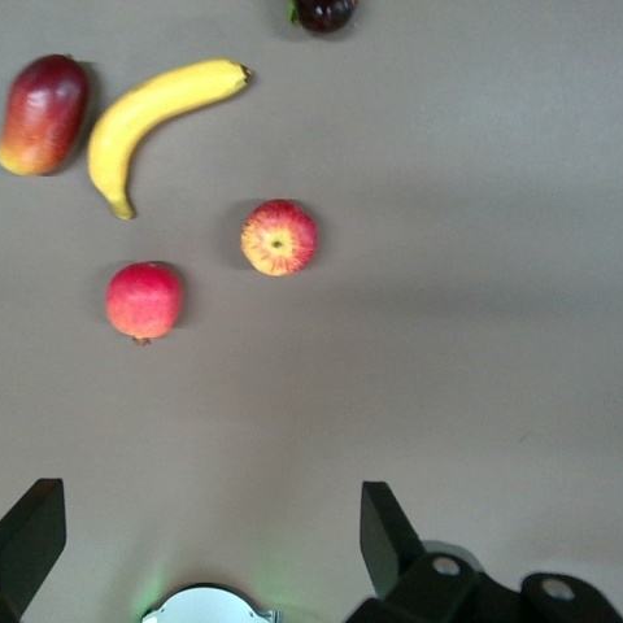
Move the end effector until it points at the apple at (279, 239) — how far in each direction, sideways and vertical?
[1] left 0.043 m, down 0.108 m
[2] left 0.043 m, up 0.108 m
[3] right 0.043 m, up 0.108 m
[4] right 0.043 m, down 0.108 m
[3] right 0.043 m, up 0.108 m
how far in front of the tool tip is the banana at (183, 90), along the approach
[1] 0.153 m
[2] 0.320 m
[2] 0.320 m
Determine the lateral and vertical displacement of the end effector required to align it with the banana at (183, 90) in the tool frame.
[1] right 0.046 m, down 0.244 m
[2] right 0.046 m, up 0.244 m
[3] left 0.046 m, down 0.244 m
[4] left 0.046 m, up 0.244 m
[4] left 0.046 m, up 0.244 m
